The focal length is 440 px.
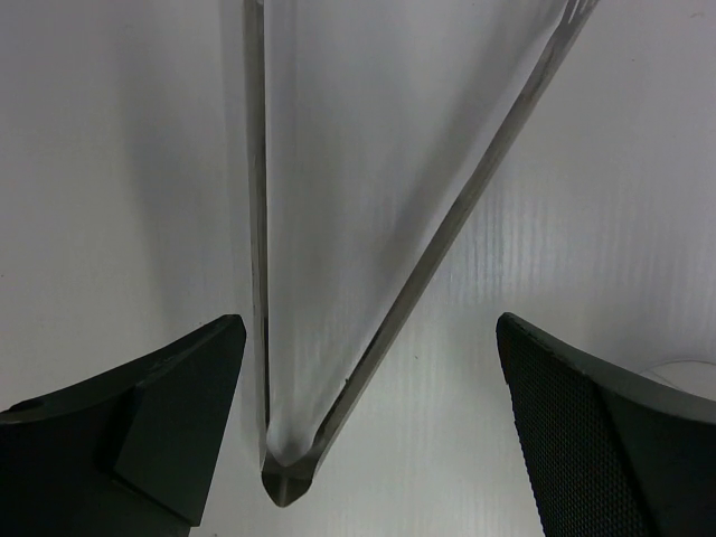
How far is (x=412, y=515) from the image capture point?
0.21 meters

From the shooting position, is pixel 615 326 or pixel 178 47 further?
pixel 615 326

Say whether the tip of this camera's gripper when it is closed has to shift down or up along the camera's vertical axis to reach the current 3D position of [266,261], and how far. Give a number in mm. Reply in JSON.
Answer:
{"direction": "up", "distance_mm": 22}

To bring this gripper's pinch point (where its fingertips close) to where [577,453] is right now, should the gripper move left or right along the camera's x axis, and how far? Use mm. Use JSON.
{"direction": "right", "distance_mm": 45}

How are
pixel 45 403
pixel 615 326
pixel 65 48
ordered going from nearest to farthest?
pixel 45 403
pixel 65 48
pixel 615 326

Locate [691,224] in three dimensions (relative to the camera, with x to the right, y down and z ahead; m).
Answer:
(0.145, -0.020, 0.191)

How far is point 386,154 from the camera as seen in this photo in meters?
0.17

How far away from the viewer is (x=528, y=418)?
121 millimetres

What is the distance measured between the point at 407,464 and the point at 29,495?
0.17m

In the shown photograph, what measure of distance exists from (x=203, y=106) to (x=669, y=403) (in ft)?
0.55

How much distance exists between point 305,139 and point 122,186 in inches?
2.87

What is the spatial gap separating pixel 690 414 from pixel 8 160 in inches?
8.53

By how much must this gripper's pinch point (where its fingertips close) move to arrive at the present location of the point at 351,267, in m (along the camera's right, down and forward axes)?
(-0.006, -0.020, 0.033)

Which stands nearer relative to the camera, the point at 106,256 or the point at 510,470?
the point at 106,256

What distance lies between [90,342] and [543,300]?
0.634ft

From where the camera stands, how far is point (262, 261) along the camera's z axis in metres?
0.18

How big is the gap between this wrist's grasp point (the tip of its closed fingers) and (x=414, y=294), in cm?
4.4

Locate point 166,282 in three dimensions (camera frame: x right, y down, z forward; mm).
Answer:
(-80, 5, 176)

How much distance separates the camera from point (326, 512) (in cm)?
20.6

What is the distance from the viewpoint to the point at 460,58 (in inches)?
6.62

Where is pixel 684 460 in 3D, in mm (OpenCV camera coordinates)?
(45, 27, 61)

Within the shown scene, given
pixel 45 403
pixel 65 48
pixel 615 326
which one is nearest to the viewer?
pixel 45 403

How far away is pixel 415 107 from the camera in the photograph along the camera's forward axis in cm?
17.0

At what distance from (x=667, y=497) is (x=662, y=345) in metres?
0.17

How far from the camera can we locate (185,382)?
0.10m

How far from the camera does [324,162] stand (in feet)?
0.56

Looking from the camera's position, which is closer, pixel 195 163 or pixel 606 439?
pixel 606 439
